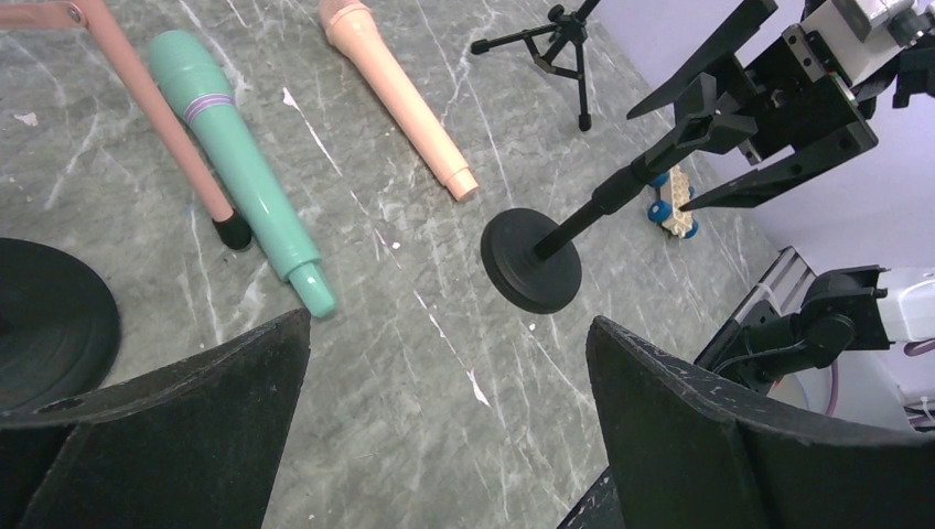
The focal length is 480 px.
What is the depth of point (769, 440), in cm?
6.2
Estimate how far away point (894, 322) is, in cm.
43.7
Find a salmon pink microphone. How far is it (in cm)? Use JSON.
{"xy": [380, 63], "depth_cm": 44.5}
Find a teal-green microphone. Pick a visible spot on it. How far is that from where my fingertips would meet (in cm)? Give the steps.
Where the fingertips would meet: pixel (446, 323), depth ≈ 14.9 cm
Teal-green microphone: pixel (190, 77), depth ≈ 33.3 cm
Ahead = object depth − fingertip depth = 33.3 − 14.9 = 18.4 cm
Right of the fingertips ≈ -18.9 cm
Down from the fingertips ≈ -15.2 cm
Total distance = √(ahead² + right² + down²) = √(18.4² + (-18.9)² + (-15.2)²) = 30.4 cm
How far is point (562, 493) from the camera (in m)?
0.375
